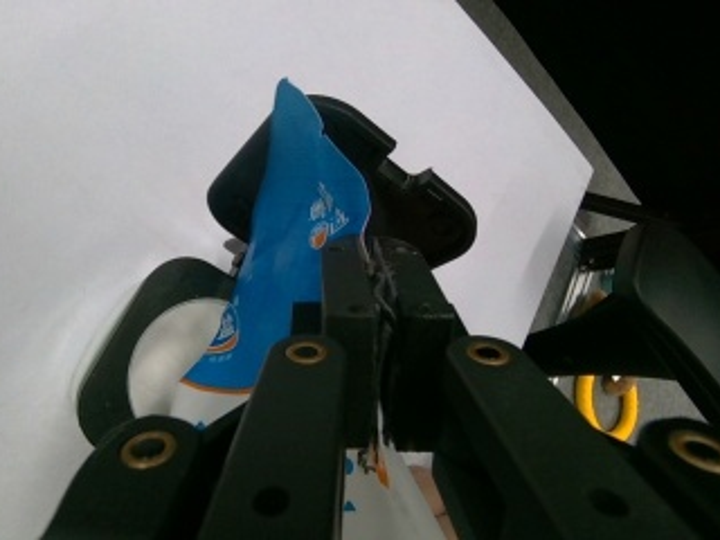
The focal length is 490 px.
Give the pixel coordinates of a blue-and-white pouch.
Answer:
(295, 264)

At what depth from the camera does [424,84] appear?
0.371 meters

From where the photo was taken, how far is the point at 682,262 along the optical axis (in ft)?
1.337

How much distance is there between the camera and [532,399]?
6.6cm

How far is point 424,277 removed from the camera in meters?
0.095

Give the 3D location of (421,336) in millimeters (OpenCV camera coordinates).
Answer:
(10, 11, 82)

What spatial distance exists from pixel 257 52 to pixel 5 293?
19.6cm

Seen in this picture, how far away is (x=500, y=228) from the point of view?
395 millimetres

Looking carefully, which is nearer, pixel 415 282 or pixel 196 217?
pixel 415 282

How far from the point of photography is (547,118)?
17.69 inches

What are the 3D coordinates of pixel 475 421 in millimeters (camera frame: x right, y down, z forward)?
(15, 20, 66)

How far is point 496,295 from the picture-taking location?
381 millimetres

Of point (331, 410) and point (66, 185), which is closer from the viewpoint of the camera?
point (331, 410)

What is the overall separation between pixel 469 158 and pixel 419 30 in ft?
0.343

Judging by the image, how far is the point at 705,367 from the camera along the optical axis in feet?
1.273

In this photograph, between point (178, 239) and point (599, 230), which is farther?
point (599, 230)

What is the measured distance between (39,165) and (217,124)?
0.314 feet

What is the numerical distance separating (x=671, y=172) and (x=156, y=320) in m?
1.448
